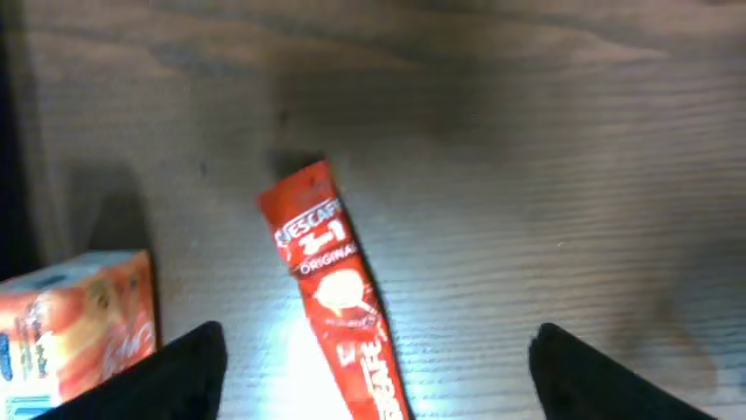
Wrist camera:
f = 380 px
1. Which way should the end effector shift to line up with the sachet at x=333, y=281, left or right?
left
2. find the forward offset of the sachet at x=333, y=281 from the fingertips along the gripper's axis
about 5.5 cm
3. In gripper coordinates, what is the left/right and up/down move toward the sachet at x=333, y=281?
left 1.6 cm and down 2.2 cm
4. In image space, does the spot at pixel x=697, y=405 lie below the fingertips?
yes
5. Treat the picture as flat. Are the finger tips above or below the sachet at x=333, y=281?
below
